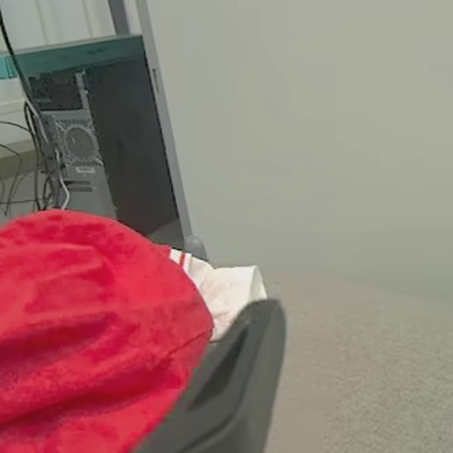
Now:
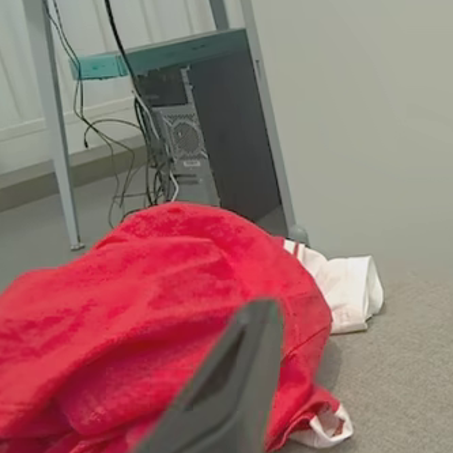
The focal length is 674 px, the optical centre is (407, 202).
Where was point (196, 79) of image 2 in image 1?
[92, 84]
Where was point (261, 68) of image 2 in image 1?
[158, 78]
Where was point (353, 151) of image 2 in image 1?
[250, 163]
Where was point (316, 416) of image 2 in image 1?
hidden
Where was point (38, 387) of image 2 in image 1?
out of view
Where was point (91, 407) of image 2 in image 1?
out of view
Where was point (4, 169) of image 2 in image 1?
out of view
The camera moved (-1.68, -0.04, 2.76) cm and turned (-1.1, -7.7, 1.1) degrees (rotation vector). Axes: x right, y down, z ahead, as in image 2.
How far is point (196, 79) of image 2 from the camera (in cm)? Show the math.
Same point in image 1: (92, 84)
Lens distortion: small
With the camera's turn undone = (92, 84) rotated by (1.1, 7.7, -1.1) degrees = (193, 82)
Shift in x = 193 - 196 = -3 px, too small to triangulate
Depth by eye: about 145.7 cm
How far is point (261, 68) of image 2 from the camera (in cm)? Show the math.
Same point in image 1: (158, 78)
Lens distortion: small
With the camera's turn undone = (158, 78) rotated by (1.1, 7.7, -1.1) degrees = (254, 73)
Shift in x = 254 - 261 = -7 px, too small to triangulate
Depth by eye: about 93.7 cm
